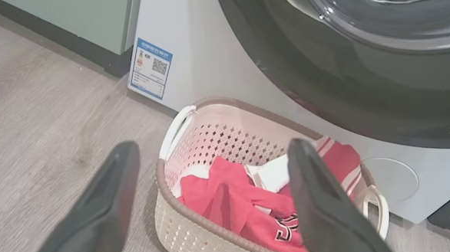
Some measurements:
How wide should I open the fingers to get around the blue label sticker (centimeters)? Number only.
7.2
